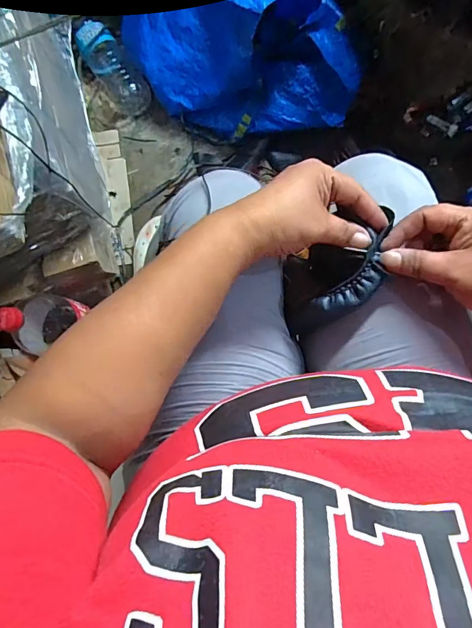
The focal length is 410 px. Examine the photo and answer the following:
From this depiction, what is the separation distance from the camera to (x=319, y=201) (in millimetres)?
310

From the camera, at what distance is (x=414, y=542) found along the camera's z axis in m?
0.155

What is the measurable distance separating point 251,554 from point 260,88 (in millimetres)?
780

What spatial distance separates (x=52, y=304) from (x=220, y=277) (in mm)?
423

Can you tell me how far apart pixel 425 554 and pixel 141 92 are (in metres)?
0.907

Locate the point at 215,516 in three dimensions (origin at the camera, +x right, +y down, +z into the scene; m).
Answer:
(-0.008, 0.077, 0.157)

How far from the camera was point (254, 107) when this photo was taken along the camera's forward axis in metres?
0.766

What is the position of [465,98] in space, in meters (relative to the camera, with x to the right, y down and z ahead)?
(0.407, -0.383, 0.735)

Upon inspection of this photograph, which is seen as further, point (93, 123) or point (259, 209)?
point (93, 123)

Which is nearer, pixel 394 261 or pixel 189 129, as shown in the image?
pixel 394 261

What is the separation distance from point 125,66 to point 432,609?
0.953 metres

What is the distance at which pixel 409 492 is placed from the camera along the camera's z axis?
170 millimetres

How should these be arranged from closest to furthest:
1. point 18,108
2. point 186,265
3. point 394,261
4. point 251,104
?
point 186,265 < point 394,261 < point 18,108 < point 251,104

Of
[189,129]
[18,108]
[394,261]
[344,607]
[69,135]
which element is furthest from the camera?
[189,129]

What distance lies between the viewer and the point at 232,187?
1.329 feet

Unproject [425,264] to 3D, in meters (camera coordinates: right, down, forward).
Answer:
(0.146, -0.038, 0.318)

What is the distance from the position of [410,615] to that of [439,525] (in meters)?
0.038

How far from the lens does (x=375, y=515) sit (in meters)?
0.163

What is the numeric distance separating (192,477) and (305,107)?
0.711 m

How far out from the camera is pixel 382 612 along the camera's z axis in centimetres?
13.3

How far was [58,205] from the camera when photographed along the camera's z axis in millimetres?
551

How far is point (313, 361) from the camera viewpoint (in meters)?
0.423

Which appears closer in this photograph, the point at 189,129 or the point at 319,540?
the point at 319,540
